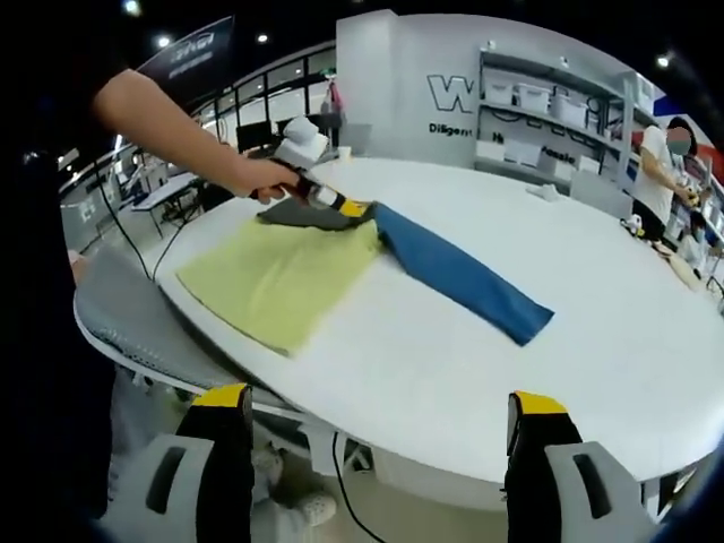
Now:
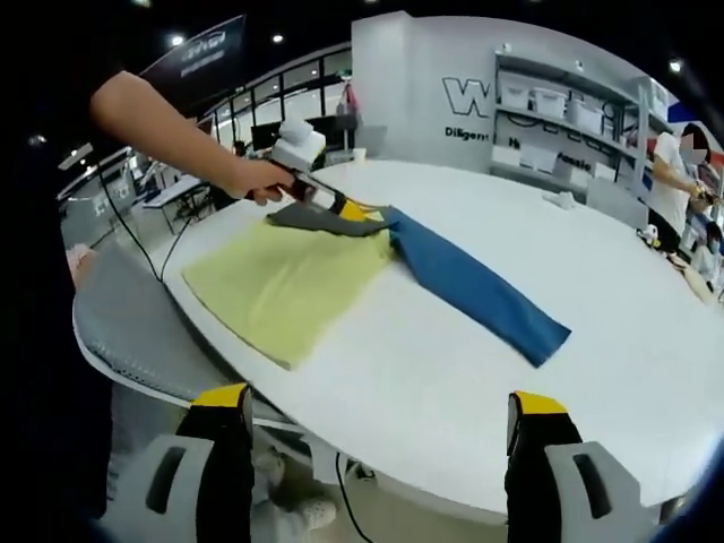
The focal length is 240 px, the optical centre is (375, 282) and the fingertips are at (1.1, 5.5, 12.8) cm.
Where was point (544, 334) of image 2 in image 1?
[528, 317]
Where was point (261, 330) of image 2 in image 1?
[259, 322]
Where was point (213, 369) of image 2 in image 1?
[212, 362]
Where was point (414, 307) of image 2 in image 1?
[404, 295]
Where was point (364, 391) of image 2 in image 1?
[361, 375]
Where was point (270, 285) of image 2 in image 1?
[265, 280]
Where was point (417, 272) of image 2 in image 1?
[406, 263]
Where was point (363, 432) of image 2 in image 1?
[366, 416]
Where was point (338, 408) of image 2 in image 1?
[337, 391]
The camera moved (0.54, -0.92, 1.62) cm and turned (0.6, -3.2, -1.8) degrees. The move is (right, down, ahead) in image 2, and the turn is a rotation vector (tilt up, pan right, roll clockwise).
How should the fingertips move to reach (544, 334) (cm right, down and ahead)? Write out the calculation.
Match in image 1: (528, 317)
Lens distortion: too large to triangulate
Depth by eye: about 23.4 cm
Right of the camera: about 20.5 cm
Down from the camera: about 6.4 cm
From the fingertips = (right, down, depth) - fingertips = (20.5, 6.4, 23.4) - (1.1, 5.5, 12.8) = (19.4, 0.9, 10.6) cm
Is that point where the fingertips would close? no
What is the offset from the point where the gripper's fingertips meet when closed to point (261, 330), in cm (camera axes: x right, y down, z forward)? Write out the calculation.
Match in image 1: (259, 322)
Lens distortion: too large to triangulate
Depth by eye: about 26.0 cm
Right of the camera: about -13.6 cm
Down from the camera: about 5.8 cm
From the fingertips = (right, down, depth) - fingertips = (-13.6, 5.8, 26.0) - (1.1, 5.5, 12.8) = (-14.7, 0.3, 13.2) cm
Is that point where the fingertips would close? no
